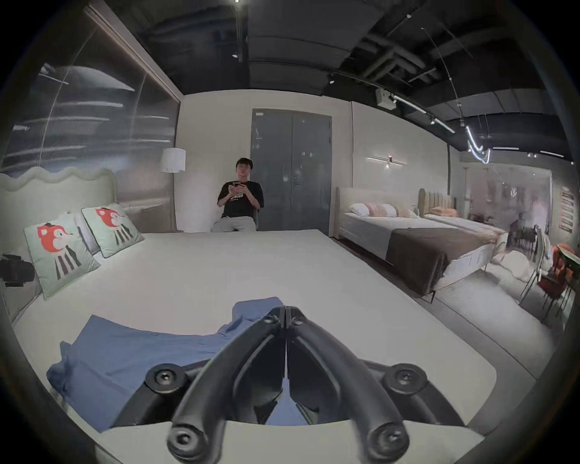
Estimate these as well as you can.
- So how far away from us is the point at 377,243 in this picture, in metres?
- Looks like 1.904 metres.
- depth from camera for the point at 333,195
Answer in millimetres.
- Its depth is about 3051 millimetres.
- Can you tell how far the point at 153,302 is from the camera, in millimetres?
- Roughly 405 millimetres.
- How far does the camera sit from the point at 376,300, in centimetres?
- About 49.0 centimetres from the camera.
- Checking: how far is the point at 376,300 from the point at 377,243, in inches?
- Best guess: 63.6 inches.
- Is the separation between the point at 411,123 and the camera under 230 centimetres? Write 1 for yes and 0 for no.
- 0
